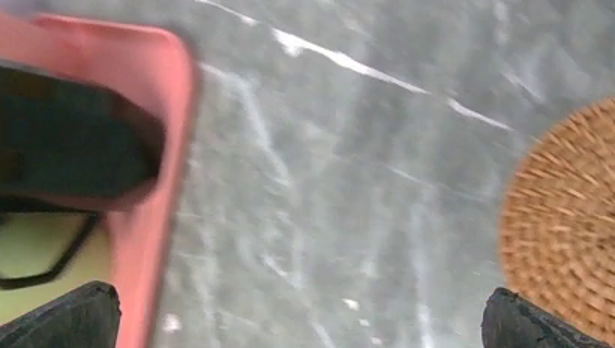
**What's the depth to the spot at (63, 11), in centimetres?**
Depth: 49.7 centimetres.

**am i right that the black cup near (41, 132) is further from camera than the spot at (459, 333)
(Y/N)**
Y

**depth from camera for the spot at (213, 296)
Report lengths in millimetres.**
The camera is 361 millimetres from the spot at (213, 296).

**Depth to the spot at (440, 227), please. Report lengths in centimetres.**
Maybe 27.0 centimetres.

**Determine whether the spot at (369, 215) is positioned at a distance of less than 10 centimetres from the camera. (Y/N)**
N

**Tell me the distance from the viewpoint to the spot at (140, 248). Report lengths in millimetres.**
Maybe 406 millimetres.

